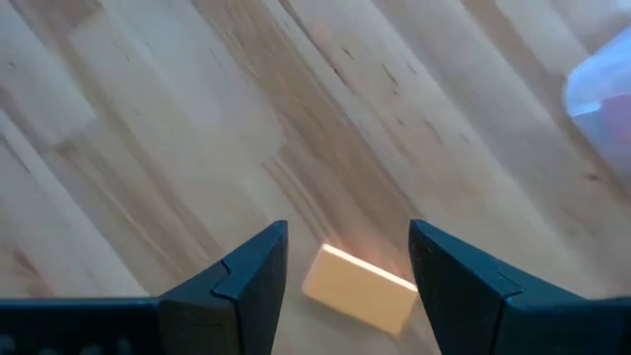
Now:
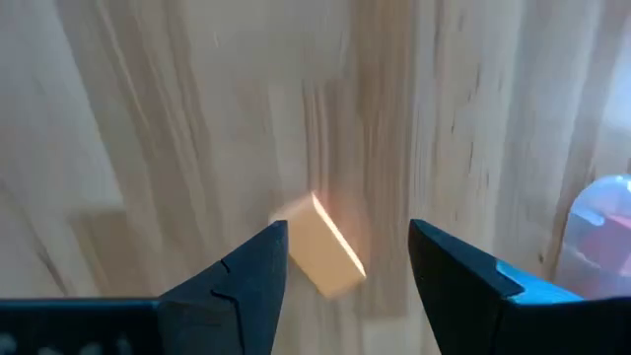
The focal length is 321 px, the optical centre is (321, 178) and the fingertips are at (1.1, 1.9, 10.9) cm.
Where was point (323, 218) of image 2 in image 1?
[347, 258]
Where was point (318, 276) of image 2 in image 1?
[368, 313]
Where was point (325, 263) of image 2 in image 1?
[373, 299]
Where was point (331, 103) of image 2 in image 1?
[291, 162]
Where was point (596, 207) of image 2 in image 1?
[589, 99]
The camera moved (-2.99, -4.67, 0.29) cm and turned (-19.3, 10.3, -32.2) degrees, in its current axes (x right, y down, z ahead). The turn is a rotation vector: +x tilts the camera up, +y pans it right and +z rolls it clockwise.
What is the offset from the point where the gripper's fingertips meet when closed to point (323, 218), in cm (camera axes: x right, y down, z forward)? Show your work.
In image 1: (347, 258)
Lens distortion: small
Without the rotation = (347, 258) rotated by (19.3, -10.3, 32.2) degrees = (275, 139)
Shift in y = 139 - 218 = -79 px
Pixels from centre = 139 - 178 = -39 px
Depth = (focal length * move down - pixels from centre * move ahead) / shift = (321 * (-4.67) - (-39) * 0.29) / (-79) = (-1499.07 - (-11.31)) / (-79) = -1487.76 / (-79) = 18.8 cm
Right of the camera = (x - centre x) * depth / focal length = (323 - 321) * 18.8 / 321 = 0.1 cm
Down from the camera = (y - centre y) * depth / focal length = (218 - 178) * 18.8 / 321 = 2.3 cm
From the fingertips = (right, down, depth) - fingertips = (0.1, 2.3, 18.8) - (1.1, 1.9, 10.9) = (-1.0, 0.4, 7.9) cm
Between the fingers? no
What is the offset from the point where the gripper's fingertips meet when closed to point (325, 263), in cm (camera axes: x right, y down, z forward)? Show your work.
In image 1: (373, 299)
Lens distortion: small
Without the rotation = (373, 299) rotated by (19.3, -10.3, 32.2) degrees = (277, 184)
Shift in y = 184 - 263 = -79 px
Pixels from centre = 184 - 178 = 6 px
Depth = (focal length * move down - pixels from centre * move ahead) / shift = (321 * (-4.67) - 6 * 0.29) / (-79) = (-1499.07 - 1.74) / (-79) = -1500.81 / (-79) = 19.0 cm
Right of the camera = (x - centre x) * depth / focal length = (325 - 321) * 19.0 / 321 = 0.2 cm
Down from the camera = (y - centre y) * depth / focal length = (263 - 178) * 19.0 / 321 = 5.0 cm
From the fingertips = (right, down, depth) - fingertips = (0.2, 5.0, 19.0) - (1.1, 1.9, 10.9) = (-0.9, 3.1, 8.1) cm
Between the fingers? no
